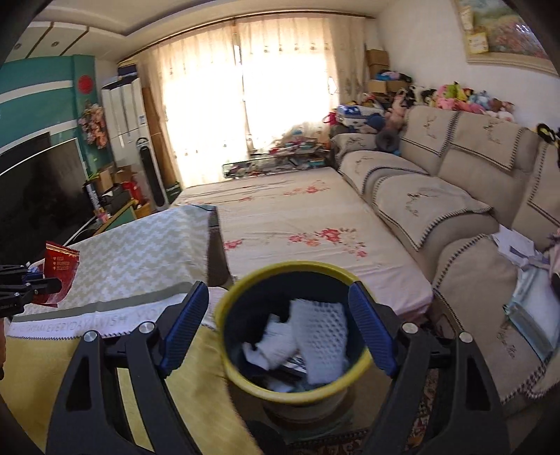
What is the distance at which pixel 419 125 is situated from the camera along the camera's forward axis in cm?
139.8

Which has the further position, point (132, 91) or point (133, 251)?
point (132, 91)

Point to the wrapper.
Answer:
(61, 270)

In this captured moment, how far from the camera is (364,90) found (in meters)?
2.18

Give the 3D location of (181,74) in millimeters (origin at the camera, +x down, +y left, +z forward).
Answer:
(-1973, 1236, 2007)

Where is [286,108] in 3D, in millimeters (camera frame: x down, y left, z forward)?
(-1490, -103, 2376)

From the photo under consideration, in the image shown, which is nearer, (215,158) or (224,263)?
(224,263)

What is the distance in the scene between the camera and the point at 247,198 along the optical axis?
1.87 m

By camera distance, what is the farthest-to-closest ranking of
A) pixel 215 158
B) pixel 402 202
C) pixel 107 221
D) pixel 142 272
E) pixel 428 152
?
pixel 215 158 > pixel 107 221 > pixel 428 152 > pixel 402 202 > pixel 142 272

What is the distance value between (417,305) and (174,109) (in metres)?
3.11

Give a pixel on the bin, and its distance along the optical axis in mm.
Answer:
(224, 305), 298 mm

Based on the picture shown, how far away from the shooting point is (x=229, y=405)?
0.513 ft

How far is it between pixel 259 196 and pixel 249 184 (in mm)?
375

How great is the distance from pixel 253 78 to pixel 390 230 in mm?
2286

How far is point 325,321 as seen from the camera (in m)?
0.32

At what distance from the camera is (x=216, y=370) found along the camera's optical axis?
18.6 cm

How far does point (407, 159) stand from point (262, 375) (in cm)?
194.1

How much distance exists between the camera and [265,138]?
2.57m

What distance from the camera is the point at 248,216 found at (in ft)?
5.17
